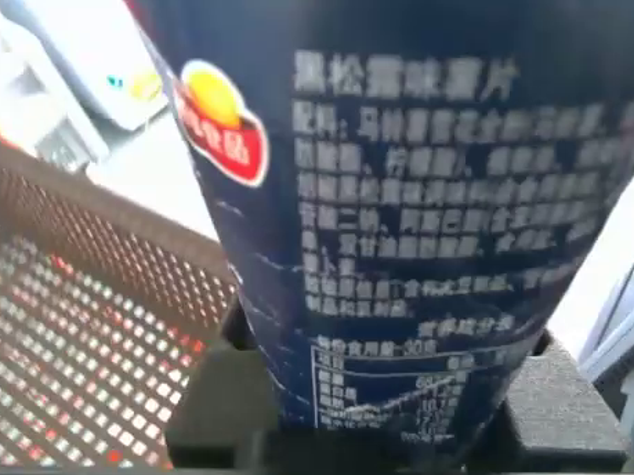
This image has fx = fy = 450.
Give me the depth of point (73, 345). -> Roughly 0.319 meters.
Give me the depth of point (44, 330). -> Roughly 0.329 meters.
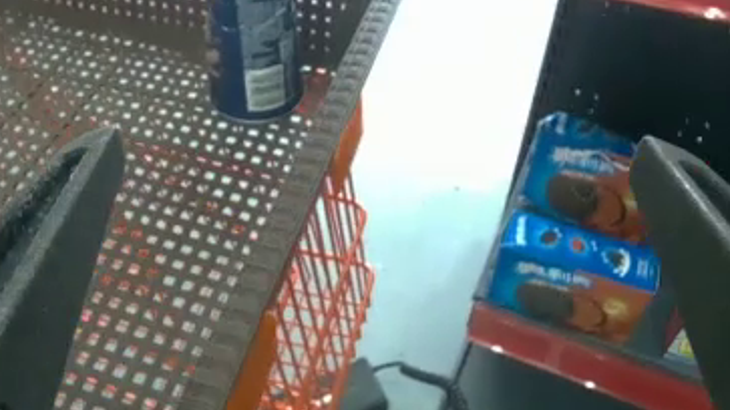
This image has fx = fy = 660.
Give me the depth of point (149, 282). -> Roughly 0.369 meters.
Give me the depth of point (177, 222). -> Roughly 0.393 meters.
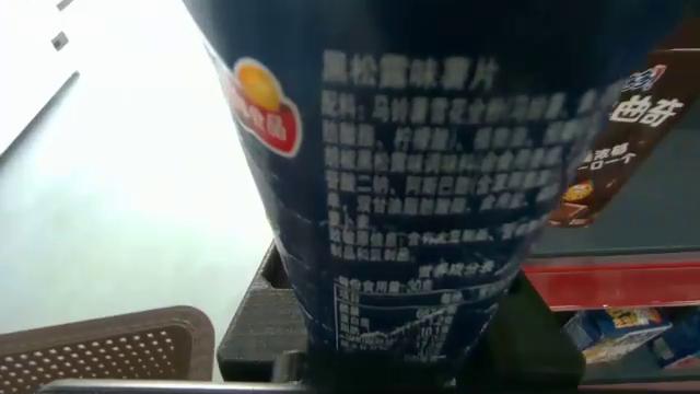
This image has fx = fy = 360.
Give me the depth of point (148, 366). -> Roughly 0.323 meters.
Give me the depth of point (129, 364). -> Roughly 0.320 meters.
